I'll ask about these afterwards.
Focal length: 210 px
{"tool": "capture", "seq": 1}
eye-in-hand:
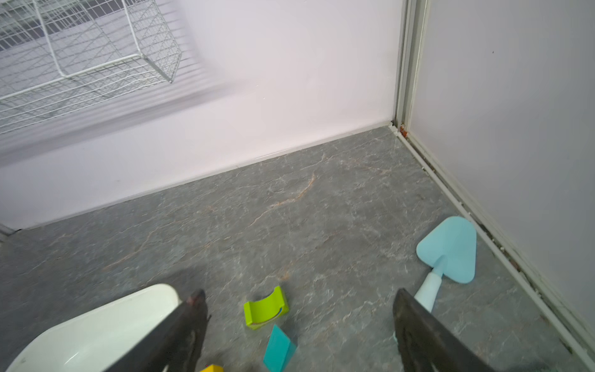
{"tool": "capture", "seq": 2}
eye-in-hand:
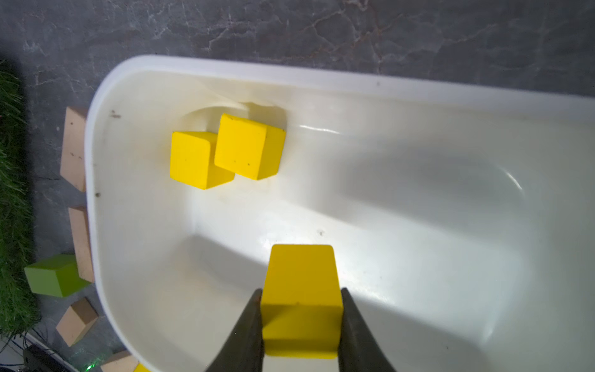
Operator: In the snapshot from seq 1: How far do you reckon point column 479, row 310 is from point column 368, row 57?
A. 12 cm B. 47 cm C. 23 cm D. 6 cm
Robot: B. 47 cm
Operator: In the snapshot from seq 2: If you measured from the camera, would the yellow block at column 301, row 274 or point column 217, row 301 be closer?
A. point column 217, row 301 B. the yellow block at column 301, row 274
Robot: B. the yellow block at column 301, row 274
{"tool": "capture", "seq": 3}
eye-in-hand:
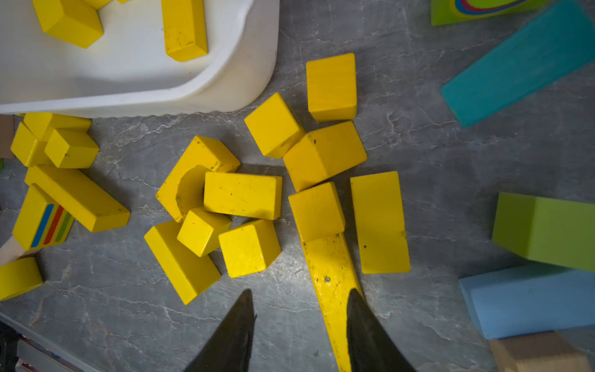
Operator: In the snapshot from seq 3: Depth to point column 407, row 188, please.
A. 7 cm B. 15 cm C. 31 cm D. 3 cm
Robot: B. 15 cm
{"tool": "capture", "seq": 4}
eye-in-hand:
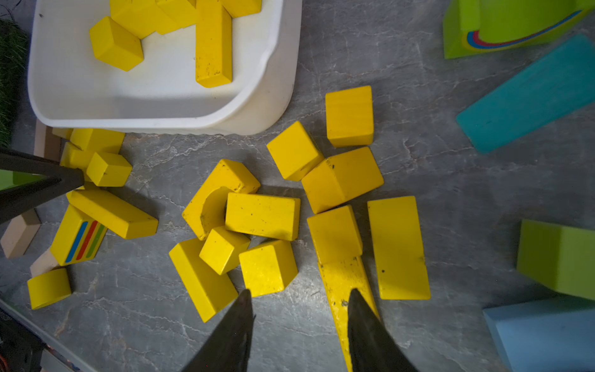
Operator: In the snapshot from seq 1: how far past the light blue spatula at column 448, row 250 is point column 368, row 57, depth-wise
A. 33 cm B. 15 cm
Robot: B. 15 cm
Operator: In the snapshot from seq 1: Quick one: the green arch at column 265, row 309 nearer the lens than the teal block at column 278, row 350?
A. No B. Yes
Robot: A. No
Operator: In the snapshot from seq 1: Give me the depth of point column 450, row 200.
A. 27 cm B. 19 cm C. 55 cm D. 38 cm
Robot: D. 38 cm
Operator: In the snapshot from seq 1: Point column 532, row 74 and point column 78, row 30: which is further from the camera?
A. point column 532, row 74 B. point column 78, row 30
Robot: B. point column 78, row 30
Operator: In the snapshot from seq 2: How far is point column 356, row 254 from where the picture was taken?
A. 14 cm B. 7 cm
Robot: A. 14 cm
